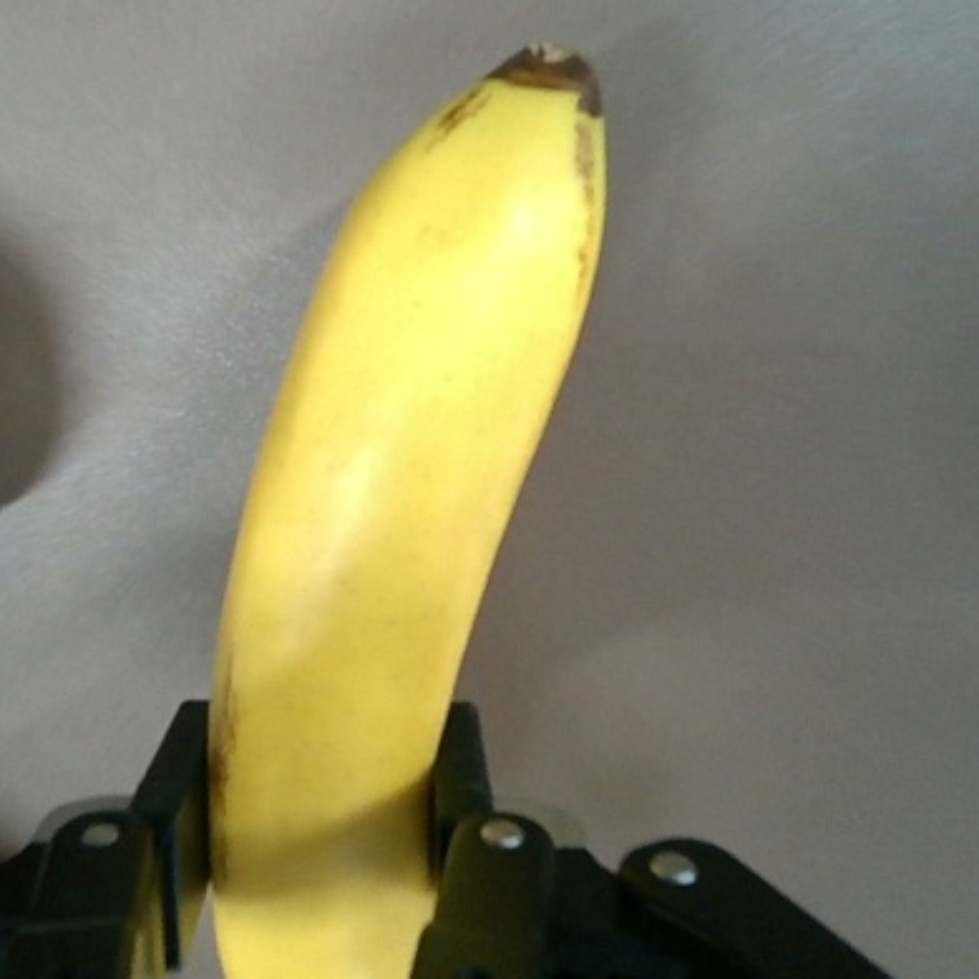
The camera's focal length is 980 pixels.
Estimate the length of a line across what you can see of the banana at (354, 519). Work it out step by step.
True size ≈ 3.4 cm
Endpoints: (250, 493), (494, 555)
Apparent size = √((494 − 250)² + (555 − 493)²) = 252 px
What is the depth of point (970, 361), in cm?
18.1
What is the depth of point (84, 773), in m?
0.21
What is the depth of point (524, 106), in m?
0.12
